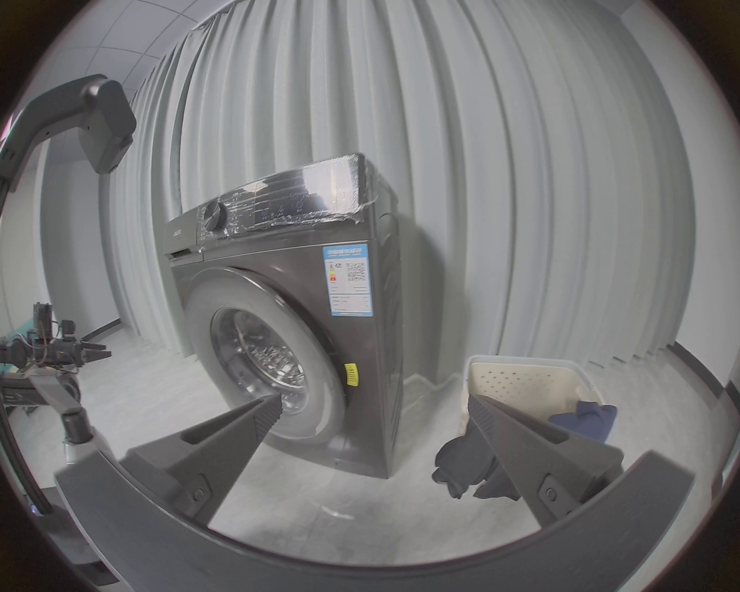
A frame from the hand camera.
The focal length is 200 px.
**Question:** Point <365, 277> or point <441, 325>, farther from camera? Reply in plain English.
**Answer:** That's point <441, 325>.

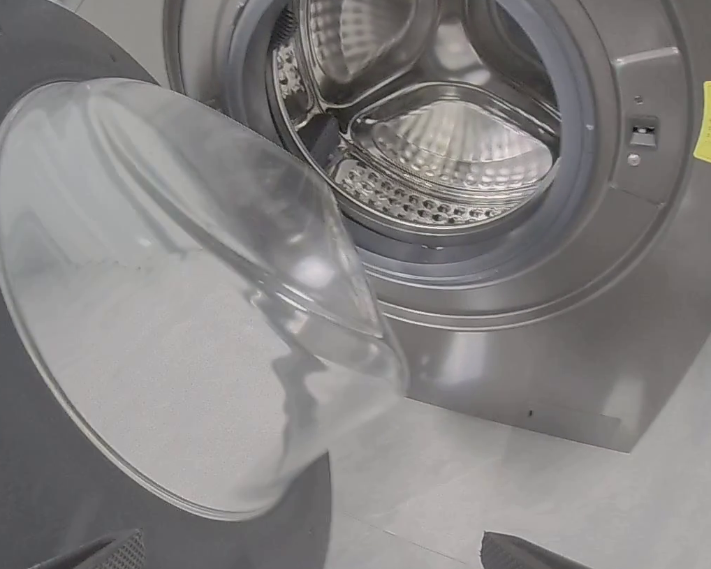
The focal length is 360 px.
**Question:** The drum at <415, 99> or point <369, 161>, farther from camera? Reply in plain English.
**Answer:** That's point <369, 161>.

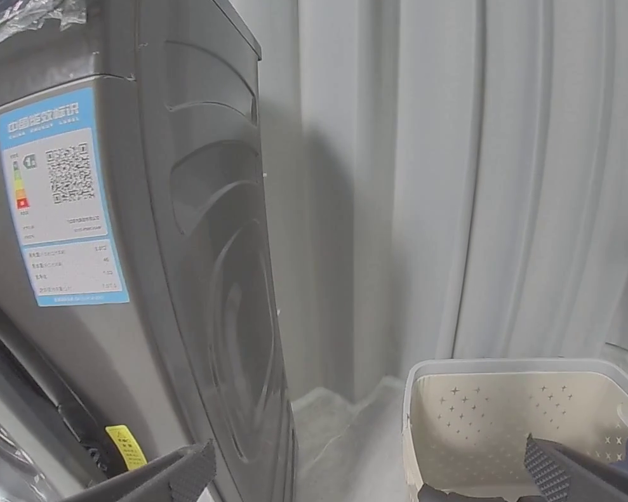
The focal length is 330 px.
**Question:** Point <587, 431> or the small yellow sticker at <126, 449>, farther from camera? Reply in plain English.
**Answer:** That's point <587, 431>.

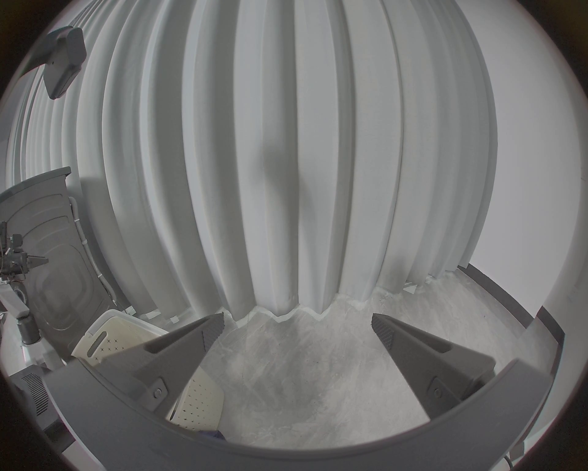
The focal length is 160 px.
**Question:** Point <239, 206> or point <211, 284>, farther from camera? Reply in plain English.
**Answer:** That's point <211, 284>.

